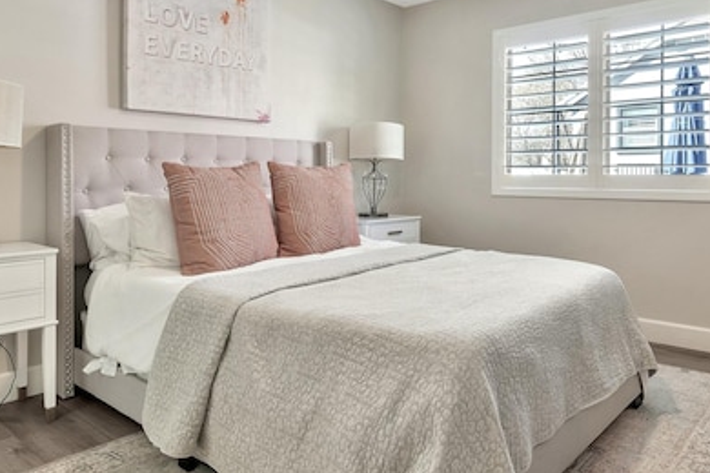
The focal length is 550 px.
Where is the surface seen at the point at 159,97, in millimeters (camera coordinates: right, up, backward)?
(-1061, 770, -3056)

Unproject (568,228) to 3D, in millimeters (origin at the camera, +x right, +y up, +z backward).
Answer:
(1458, 60, -3653)

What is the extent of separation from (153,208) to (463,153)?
2.44m

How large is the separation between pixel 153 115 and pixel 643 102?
113 inches

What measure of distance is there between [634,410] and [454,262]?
1.01 m

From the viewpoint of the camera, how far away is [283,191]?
2.91m

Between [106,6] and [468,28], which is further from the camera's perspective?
[468,28]

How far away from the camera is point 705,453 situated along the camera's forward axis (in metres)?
2.03

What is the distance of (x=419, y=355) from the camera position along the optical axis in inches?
55.3

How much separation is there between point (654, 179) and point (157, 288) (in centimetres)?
285

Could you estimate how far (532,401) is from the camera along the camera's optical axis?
5.12 ft

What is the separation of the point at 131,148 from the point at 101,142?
0.16 metres

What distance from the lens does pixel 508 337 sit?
59.9 inches

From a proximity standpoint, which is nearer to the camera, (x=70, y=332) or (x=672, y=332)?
(x=70, y=332)

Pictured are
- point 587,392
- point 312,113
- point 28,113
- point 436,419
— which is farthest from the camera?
point 312,113

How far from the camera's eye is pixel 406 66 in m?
4.54

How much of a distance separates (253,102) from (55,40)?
1128mm

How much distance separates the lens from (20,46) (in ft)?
8.61

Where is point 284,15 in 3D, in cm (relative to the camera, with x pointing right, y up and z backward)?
(-47, 150, -365)

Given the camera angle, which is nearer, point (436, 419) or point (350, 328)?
point (436, 419)

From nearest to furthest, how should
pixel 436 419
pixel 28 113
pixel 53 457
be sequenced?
1. pixel 436 419
2. pixel 53 457
3. pixel 28 113

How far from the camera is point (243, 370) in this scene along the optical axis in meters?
1.76

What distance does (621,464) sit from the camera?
1.98m
